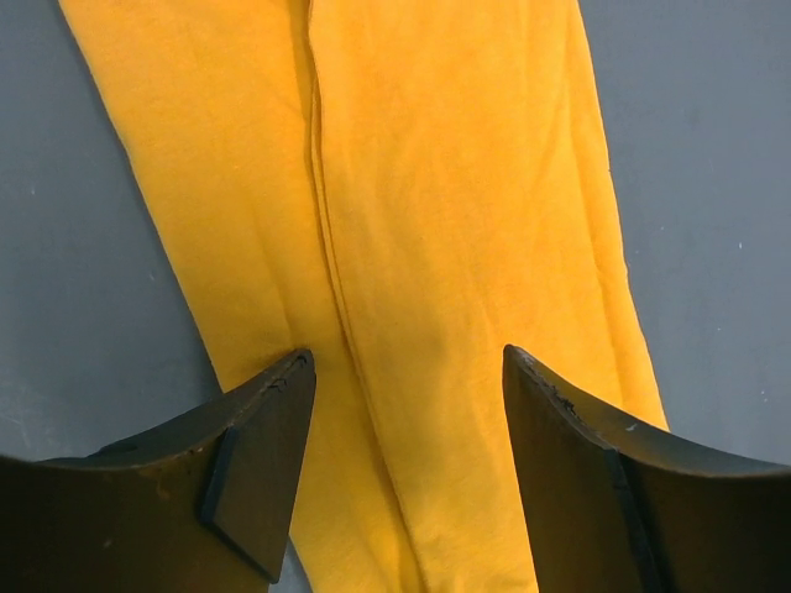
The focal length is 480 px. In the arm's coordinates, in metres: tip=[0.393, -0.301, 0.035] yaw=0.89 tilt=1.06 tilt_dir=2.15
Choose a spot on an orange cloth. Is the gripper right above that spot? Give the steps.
Orange cloth: at (375, 178)
Where the gripper would land: (391, 358)
Offset right in the image ≈ -0.008 m
Offset up in the image ≈ 0.059 m
Image right, in the arm's axes = (cos(yaw), sin(yaw)) = (cos(0.89), sin(0.89)) = (0.629, 0.777)
Image up, in the arm's axes = (-sin(yaw), cos(yaw)) = (-0.777, 0.629)
Move = offset right · image right + offset up · image up = -0.008 · (0.629, 0.777) + 0.059 · (-0.777, 0.629) = (-0.051, 0.031) m
Target = tip + move = (0.393, -0.301) + (-0.051, 0.031) = (0.342, -0.270) m
Distance to move = √((-0.051)² + 0.031²) = 0.060 m
Lined up (within 0.02 m)? 0.060 ≥ 0.02, so no
